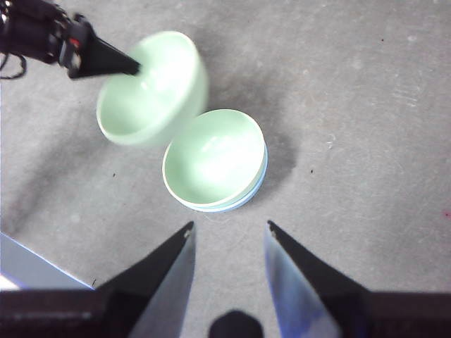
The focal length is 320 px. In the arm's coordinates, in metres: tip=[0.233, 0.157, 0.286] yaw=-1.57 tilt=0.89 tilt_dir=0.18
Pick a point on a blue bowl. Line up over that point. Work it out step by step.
Blue bowl: at (257, 186)
Going straight down, the gripper lands at: (277, 302)
Offset right in the image ≈ -0.013 m
Offset up in the image ≈ 0.122 m
Image right, in the arm's axes = (cos(yaw), sin(yaw)) = (cos(-1.57), sin(-1.57)) = (0.001, -1.000)
Image up, in the arm's axes = (-sin(yaw), cos(yaw)) = (1.000, 0.001)
Move = offset right * image right + offset up * image up = -0.013 * (0.001, -1.000) + 0.122 * (1.000, 0.001) = (0.122, 0.013) m
Target = tip + move = (0.233, 0.157) + (0.122, 0.013) = (0.355, 0.170) m
Length of the move = sqrt(0.122^2 + 0.013^2) = 0.123 m
Lined up before moving (within 0.02 m)? 0.123 >= 0.02, so no
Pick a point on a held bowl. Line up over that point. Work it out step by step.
Held bowl: at (151, 87)
Going straight down, the gripper lands at: (277, 302)
Offset right in the image ≈ -0.161 m
Offset up in the image ≈ 0.285 m
Image right, in the arm's axes = (cos(yaw), sin(yaw)) = (cos(-1.57), sin(-1.57)) = (0.001, -1.000)
Image up, in the arm's axes = (-sin(yaw), cos(yaw)) = (1.000, 0.001)
Move = offset right * image right + offset up * image up = -0.161 * (0.001, -1.000) + 0.285 * (1.000, 0.001) = (0.285, 0.161) m
Target = tip + move = (0.233, 0.157) + (0.285, 0.161) = (0.518, 0.318) m
Length of the move = sqrt(0.285^2 + 0.161^2) = 0.327 m
Lined up before moving (within 0.02 m)? 0.327 >= 0.02, so no
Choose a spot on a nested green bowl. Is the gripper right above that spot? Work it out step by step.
Nested green bowl: at (212, 158)
Going straight down, the gripper lands at: (277, 302)
Offset right in the image ≈ -0.076 m
Offset up in the image ≈ 0.178 m
Image right, in the arm's axes = (cos(yaw), sin(yaw)) = (cos(-1.57), sin(-1.57)) = (0.001, -1.000)
Image up, in the arm's axes = (-sin(yaw), cos(yaw)) = (1.000, 0.001)
Move = offset right * image right + offset up * image up = -0.076 * (0.001, -1.000) + 0.178 * (1.000, 0.001) = (0.178, 0.076) m
Target = tip + move = (0.233, 0.157) + (0.178, 0.076) = (0.411, 0.233) m
Length of the move = sqrt(0.178^2 + 0.076^2) = 0.194 m
Lined up (within 0.02 m)? 0.194 >= 0.02, so no
